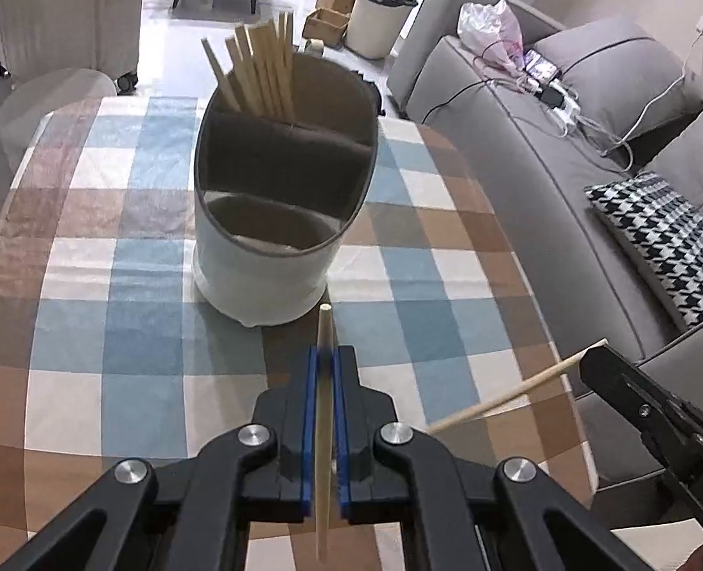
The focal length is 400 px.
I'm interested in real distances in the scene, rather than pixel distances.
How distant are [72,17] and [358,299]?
0.867m

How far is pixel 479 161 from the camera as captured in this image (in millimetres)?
848

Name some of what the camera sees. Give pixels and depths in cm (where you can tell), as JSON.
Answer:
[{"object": "wooden chopstick", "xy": [323, 439]}, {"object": "checked tablecloth", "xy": [117, 324], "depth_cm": 26.9}, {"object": "white utensil holder", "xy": [271, 221], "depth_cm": 23.7}, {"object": "houndstooth cushion", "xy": [669, 234]}, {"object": "grey sofa", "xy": [580, 157], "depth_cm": 75.2}]

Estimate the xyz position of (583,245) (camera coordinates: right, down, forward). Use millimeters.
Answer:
(408, -63, 605)

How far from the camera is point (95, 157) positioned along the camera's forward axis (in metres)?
0.337

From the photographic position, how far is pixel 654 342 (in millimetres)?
508

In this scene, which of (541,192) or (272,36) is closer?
(272,36)

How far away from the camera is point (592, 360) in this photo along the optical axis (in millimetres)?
145

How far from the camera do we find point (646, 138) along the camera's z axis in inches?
31.63

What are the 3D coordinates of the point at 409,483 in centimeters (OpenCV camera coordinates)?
(1.1, 3.7, 6.7)

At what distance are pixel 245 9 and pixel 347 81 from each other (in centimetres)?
164.6

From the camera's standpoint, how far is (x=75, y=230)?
291 mm

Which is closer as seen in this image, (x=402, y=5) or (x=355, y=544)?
(x=355, y=544)

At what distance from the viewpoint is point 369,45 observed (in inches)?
53.58

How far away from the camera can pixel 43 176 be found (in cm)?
30.2

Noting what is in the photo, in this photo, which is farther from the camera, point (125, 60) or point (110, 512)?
point (125, 60)

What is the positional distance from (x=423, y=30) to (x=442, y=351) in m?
1.047

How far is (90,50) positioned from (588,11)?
1740 millimetres
